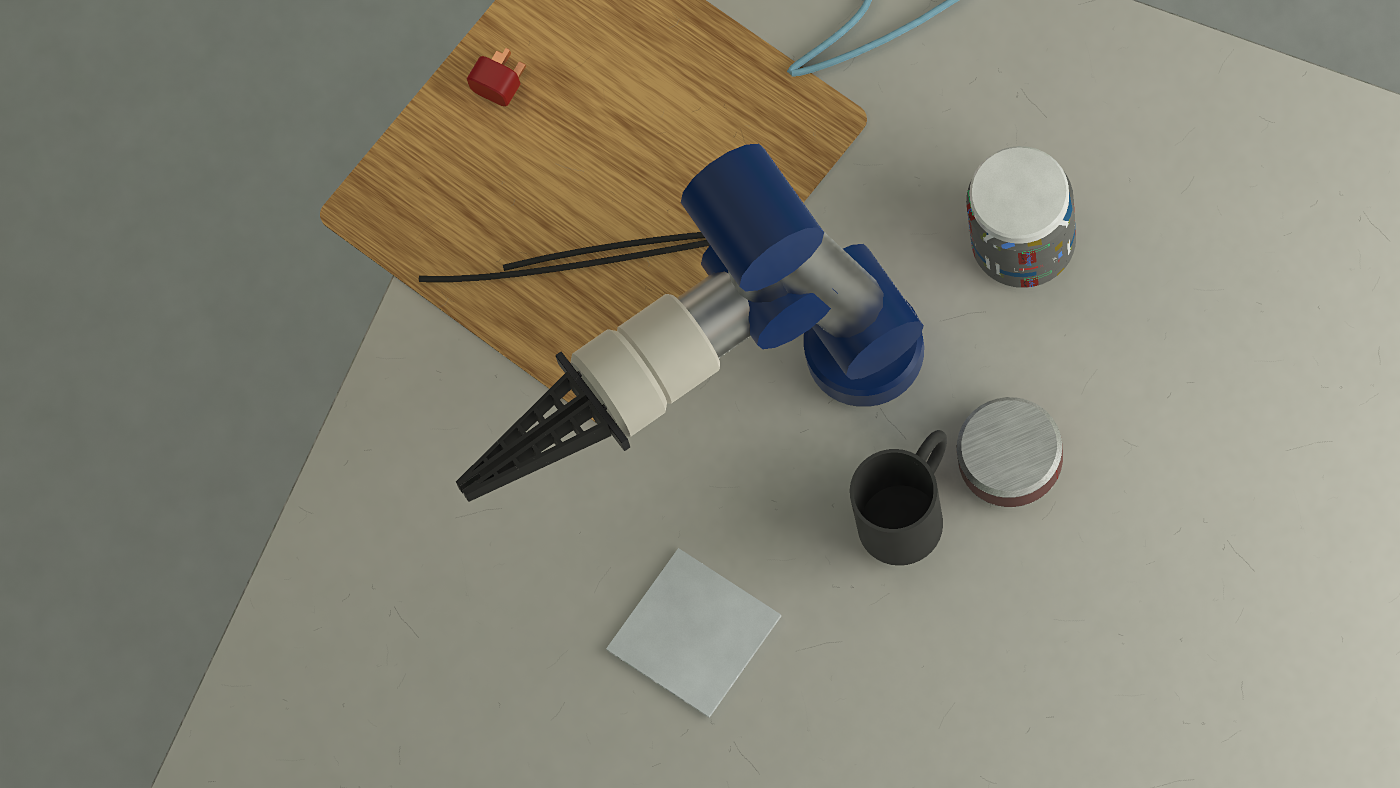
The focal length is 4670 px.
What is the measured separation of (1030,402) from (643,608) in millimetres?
354

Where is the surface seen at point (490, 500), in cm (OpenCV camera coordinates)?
(-17.2, 8.7, 382.3)

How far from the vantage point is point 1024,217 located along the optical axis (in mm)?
3735

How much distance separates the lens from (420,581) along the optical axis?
3806 mm

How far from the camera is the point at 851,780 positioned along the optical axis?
12.195ft

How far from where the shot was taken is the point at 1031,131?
388.0 centimetres

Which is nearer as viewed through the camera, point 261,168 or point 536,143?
point 536,143

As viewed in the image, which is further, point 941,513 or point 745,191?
point 941,513

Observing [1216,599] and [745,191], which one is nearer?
[745,191]

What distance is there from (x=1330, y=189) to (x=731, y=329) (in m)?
0.573

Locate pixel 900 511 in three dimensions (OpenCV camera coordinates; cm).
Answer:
(16.2, 9.5, 378.1)

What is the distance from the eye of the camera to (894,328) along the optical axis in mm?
3695

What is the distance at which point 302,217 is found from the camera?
4.929 meters

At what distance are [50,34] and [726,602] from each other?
1552 mm

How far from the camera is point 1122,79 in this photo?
12.752 feet

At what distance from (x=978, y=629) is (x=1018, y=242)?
31.2cm

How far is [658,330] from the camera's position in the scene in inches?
140.03
